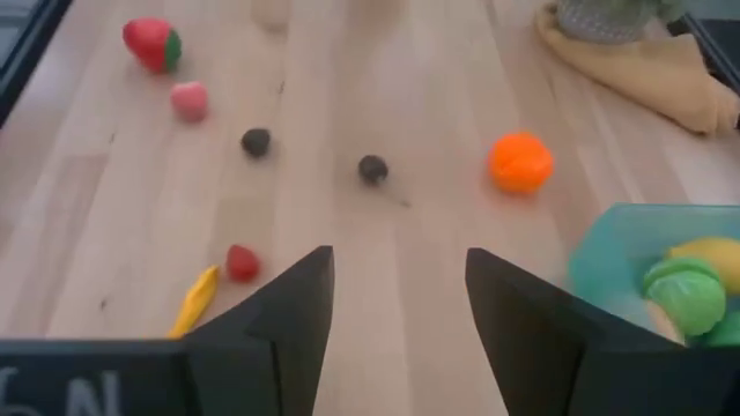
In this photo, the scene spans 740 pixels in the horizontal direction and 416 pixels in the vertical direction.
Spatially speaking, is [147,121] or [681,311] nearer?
[681,311]

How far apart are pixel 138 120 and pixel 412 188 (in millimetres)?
257

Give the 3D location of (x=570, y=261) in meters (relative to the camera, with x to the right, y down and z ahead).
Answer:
(0.163, 0.046, 0.300)

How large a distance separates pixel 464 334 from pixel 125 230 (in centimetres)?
26.3

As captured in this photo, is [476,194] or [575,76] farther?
[575,76]

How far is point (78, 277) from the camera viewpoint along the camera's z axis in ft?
0.849

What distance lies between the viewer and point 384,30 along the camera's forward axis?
16.82 inches

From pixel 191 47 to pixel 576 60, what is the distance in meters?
0.418

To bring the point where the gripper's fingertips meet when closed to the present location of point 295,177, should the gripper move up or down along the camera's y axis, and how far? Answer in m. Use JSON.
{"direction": "up", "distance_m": 0.042}

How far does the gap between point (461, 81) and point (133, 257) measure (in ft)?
1.125

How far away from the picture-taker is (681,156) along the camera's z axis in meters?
0.370

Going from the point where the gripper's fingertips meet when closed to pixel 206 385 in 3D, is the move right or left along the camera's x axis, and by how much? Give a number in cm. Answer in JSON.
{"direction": "left", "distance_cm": 2.6}

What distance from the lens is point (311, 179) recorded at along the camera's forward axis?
32.3cm

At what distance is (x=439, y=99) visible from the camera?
38.1cm

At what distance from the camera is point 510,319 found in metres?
0.082

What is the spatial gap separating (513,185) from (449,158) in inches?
2.49

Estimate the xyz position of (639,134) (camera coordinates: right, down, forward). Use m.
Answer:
(0.278, -0.071, 0.380)

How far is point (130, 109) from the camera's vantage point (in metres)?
0.345

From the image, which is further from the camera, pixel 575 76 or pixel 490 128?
pixel 575 76

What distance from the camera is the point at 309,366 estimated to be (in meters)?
0.076

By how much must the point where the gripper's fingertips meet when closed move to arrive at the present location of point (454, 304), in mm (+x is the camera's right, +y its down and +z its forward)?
(53, 56, 168)

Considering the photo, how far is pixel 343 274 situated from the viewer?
281mm

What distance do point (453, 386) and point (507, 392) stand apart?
7.10 inches

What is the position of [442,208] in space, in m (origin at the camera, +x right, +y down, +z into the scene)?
(0.063, 0.004, 0.321)

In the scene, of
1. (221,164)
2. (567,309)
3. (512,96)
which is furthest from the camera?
(512,96)

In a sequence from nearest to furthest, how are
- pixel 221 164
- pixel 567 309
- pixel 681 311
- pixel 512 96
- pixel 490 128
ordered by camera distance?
pixel 567 309 < pixel 681 311 < pixel 221 164 < pixel 490 128 < pixel 512 96

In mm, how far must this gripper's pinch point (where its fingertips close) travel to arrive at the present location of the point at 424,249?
194
